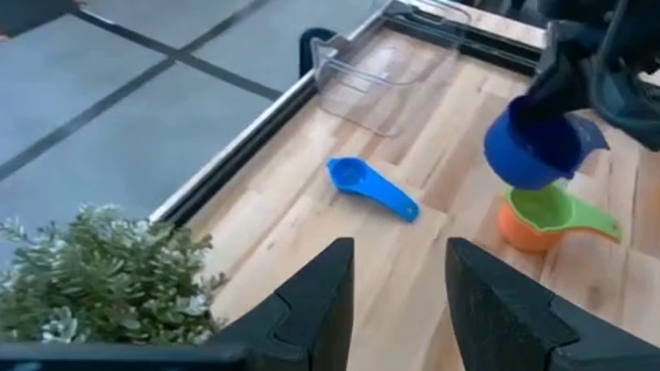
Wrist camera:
Input: I'd like the distance from the camera to the spot at 348,233.
Output: about 54.8 cm
Input: Could you work out the distance between the spot at 334,194 and the spot at 544,86?
Output: about 31.0 cm
Input: How far into the scene is the spot at 544,86, counting from the camera?
Output: about 34.5 cm
Input: Guess how far the spot at 409,344 is from the lens.
Output: about 45.8 cm
